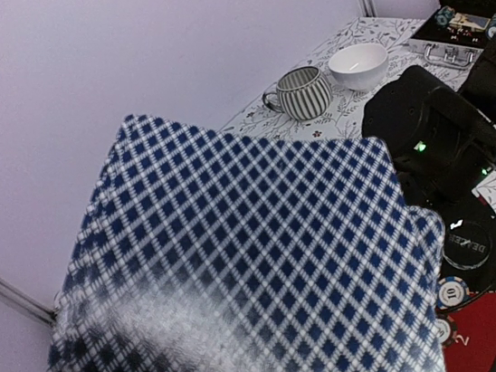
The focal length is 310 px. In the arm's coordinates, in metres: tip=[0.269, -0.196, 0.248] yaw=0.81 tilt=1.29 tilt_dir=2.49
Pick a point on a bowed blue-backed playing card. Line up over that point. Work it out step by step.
Bowed blue-backed playing card: at (235, 259)
Spot straight below the gripper: (277, 318)
Error right in the picture ≈ 0.013 m, after correcting for the viewing angle (in raw pixels, the point is left of the landing spot)
Error up in the picture ≈ -0.008 m, after correcting for the viewing angle (in raw pixels, the point is above the landing spot)
Picture right, in the arm's axes = (cos(yaw), sin(yaw)) = (cos(0.81), sin(0.81)) = (0.689, 0.724)
Picture up, in the arm's axes = (-sin(yaw), cos(yaw)) = (-0.724, 0.689)
Move = error right × picture right + error up × picture up = 0.013 × (0.689, 0.724) + (-0.008) × (-0.724, 0.689) = (0.015, 0.004) m
Target = tip + move = (0.269, -0.196) + (0.015, 0.004) = (0.284, -0.192) m
Length of the move = √(0.015² + 0.004²) = 0.016 m
Already lined up (within 0.02 m)? 0.016 < 0.02, so yes
